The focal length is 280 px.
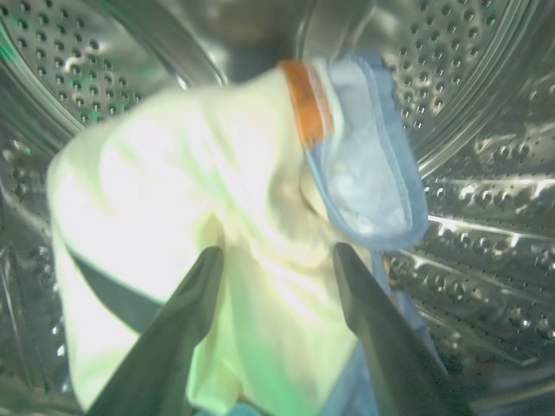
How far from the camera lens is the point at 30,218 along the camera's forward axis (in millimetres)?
247

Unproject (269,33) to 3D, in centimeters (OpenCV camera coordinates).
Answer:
(-0.7, -14.7, 24.2)

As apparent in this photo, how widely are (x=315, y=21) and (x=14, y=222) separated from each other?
302mm

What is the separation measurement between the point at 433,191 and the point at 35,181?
1.299 feet

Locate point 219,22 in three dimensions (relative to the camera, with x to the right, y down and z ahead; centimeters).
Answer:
(-4.7, -15.3, 23.9)

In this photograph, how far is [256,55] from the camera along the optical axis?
25.3 cm

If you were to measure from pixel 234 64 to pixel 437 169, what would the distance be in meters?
0.237

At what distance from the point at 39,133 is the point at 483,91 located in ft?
1.413

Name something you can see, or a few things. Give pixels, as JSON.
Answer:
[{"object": "shiny drum", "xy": [523, 174]}, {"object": "clothes", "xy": [176, 190]}, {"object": "blue cloth", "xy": [367, 174]}]

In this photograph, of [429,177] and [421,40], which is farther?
[429,177]

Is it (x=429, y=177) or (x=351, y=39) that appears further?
(x=429, y=177)

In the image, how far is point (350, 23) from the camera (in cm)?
23.4

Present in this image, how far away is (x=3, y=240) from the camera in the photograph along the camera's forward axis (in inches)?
8.86

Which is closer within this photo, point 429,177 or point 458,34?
point 458,34

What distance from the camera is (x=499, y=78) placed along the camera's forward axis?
255 millimetres

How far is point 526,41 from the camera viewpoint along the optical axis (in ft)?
0.773

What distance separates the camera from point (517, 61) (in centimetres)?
24.5

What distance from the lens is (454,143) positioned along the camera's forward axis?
0.295 m
